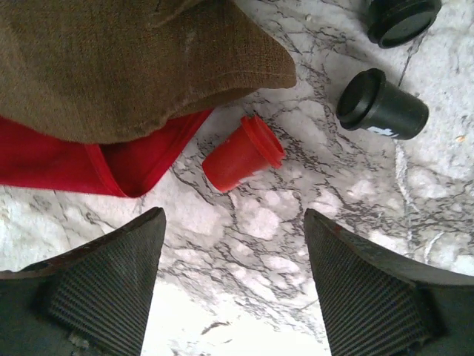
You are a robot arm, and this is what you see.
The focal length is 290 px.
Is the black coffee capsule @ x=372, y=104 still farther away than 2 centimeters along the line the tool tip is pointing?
Yes
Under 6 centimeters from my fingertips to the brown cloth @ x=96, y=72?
No
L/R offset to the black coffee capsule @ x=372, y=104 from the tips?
3.0 inches right
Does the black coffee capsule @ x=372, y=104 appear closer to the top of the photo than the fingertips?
Yes
